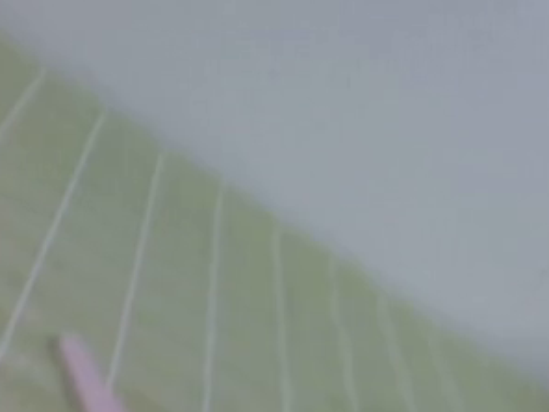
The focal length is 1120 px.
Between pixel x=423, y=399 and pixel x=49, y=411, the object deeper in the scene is pixel x=423, y=399.
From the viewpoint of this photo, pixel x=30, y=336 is 19.3 in away.
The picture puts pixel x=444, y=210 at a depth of 33.9 in.
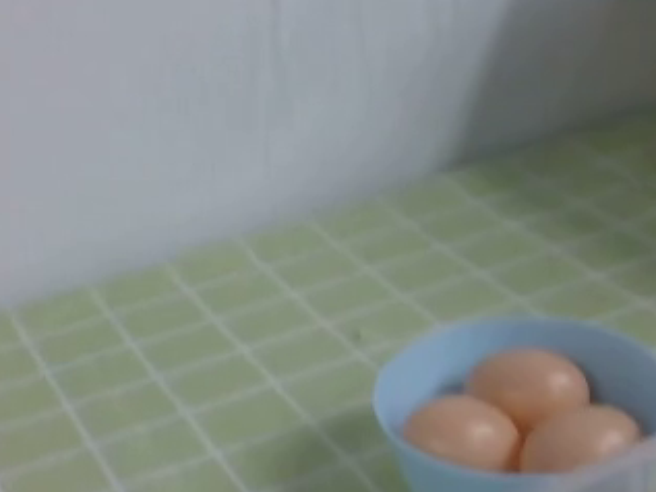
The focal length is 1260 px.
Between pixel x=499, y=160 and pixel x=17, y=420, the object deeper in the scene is pixel x=499, y=160.
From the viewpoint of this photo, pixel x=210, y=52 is 30.2 in away.
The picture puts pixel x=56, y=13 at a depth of 27.9 in.
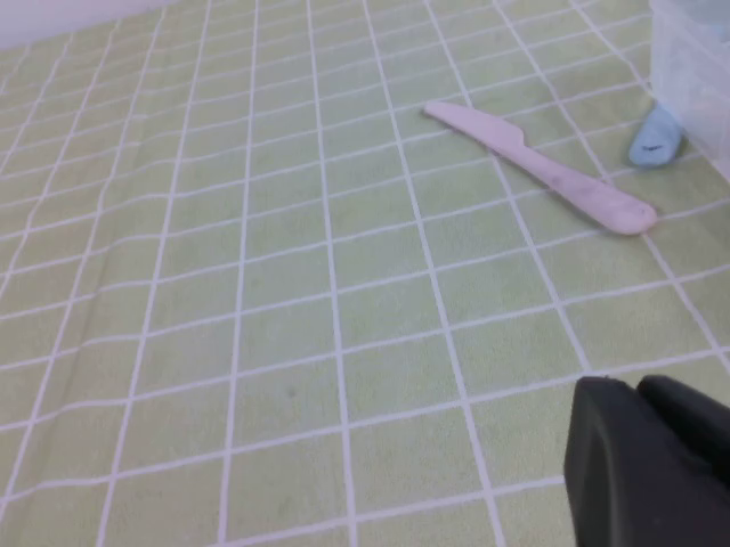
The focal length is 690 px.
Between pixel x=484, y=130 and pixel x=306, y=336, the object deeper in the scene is pixel x=484, y=130.
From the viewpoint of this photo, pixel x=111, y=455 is 12.1 in away.
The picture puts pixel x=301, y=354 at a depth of 12.8 in.
